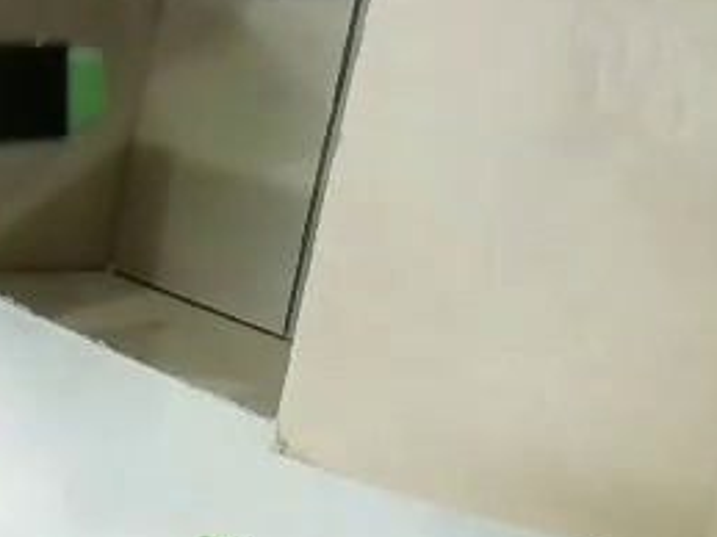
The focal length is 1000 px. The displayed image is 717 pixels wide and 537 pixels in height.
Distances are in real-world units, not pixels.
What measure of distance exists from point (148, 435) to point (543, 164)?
0.20 m

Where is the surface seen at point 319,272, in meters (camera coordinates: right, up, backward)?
(-0.010, -0.001, -0.263)

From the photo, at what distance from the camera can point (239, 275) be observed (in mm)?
456

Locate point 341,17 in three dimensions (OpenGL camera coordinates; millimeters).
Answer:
(-8, 108, -425)

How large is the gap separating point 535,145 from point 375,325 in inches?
2.44

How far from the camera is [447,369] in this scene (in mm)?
254

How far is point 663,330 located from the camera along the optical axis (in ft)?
0.77

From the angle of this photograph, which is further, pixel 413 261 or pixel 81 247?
pixel 81 247

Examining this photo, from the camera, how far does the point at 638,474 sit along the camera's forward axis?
0.793 feet

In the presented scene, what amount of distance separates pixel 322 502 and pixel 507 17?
0.16 m

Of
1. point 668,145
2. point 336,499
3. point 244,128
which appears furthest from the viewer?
point 244,128

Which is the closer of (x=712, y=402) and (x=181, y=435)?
(x=712, y=402)

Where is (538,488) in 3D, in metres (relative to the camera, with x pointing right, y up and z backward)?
(0.045, -0.057, -0.250)

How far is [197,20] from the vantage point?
18.62 inches

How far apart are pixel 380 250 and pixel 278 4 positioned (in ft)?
0.73

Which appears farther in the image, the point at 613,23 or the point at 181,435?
the point at 181,435

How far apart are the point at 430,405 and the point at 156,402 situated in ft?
0.46

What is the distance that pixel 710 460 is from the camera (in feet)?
0.78

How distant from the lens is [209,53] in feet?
1.54

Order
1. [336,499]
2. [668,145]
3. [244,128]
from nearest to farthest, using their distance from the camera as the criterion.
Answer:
1. [668,145]
2. [336,499]
3. [244,128]

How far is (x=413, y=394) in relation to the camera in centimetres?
25.7

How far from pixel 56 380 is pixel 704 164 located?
0.27m

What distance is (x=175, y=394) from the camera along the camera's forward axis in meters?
0.35
